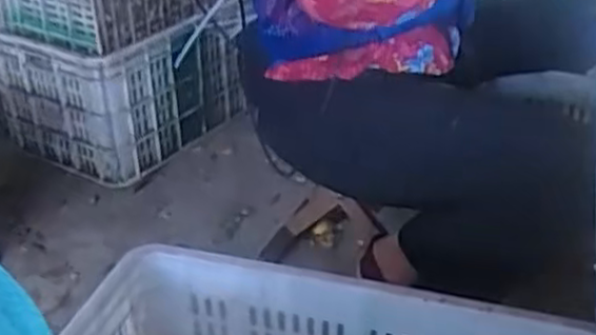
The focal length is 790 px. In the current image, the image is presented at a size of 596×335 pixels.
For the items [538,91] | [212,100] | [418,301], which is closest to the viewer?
[418,301]

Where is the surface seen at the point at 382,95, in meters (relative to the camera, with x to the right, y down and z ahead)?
(0.109, -0.093, 1.017)

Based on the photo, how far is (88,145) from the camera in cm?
159.6

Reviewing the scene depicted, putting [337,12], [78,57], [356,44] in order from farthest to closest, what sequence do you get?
[78,57] → [356,44] → [337,12]

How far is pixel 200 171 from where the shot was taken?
165.5cm

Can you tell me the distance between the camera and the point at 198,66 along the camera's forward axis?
5.595 feet

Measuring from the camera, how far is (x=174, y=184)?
1.585 meters

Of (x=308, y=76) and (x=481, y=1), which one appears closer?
(x=308, y=76)

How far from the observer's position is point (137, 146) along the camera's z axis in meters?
1.610

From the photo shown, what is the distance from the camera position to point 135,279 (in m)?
0.926

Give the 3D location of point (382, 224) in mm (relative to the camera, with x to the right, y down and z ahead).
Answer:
(138, 93, 1287)

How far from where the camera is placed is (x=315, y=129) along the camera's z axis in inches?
42.88

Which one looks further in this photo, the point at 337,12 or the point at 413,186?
the point at 413,186

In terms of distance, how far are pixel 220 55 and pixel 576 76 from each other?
2.568 feet

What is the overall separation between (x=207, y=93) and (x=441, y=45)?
30.13 inches

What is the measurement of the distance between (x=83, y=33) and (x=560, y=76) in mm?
893

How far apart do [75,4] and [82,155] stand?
0.306 meters

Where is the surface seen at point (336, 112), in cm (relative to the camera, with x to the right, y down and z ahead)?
(5.2, -7.5, 106.5)

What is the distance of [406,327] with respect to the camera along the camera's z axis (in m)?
0.845

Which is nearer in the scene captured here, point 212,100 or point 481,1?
point 481,1

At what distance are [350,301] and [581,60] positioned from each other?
0.728 metres

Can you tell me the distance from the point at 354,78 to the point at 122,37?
673 mm

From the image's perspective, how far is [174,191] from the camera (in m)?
1.564
